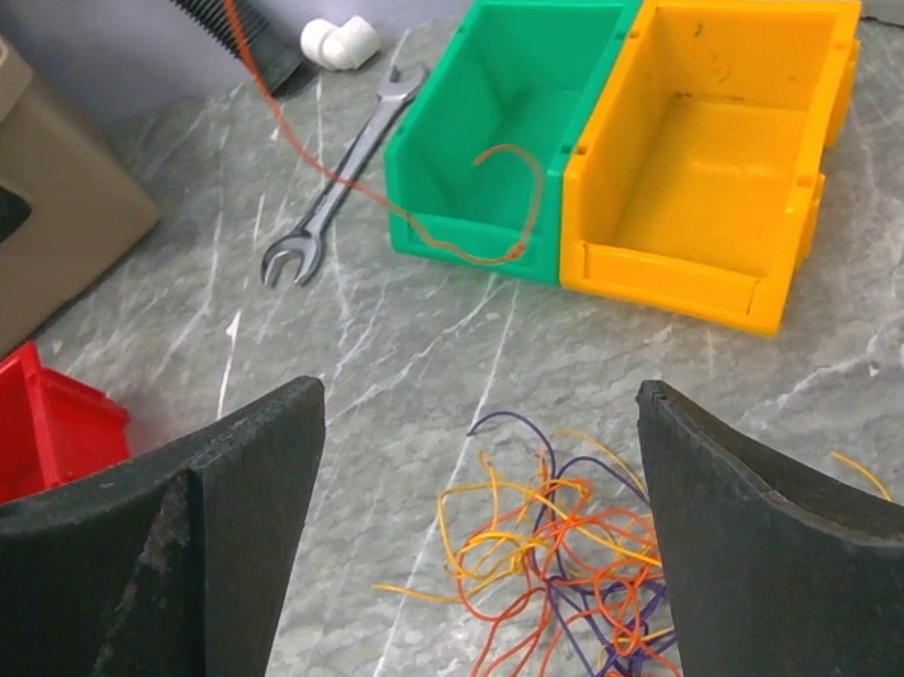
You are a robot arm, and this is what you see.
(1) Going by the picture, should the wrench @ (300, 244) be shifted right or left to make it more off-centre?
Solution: left
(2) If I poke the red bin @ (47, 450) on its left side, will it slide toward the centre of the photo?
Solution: yes
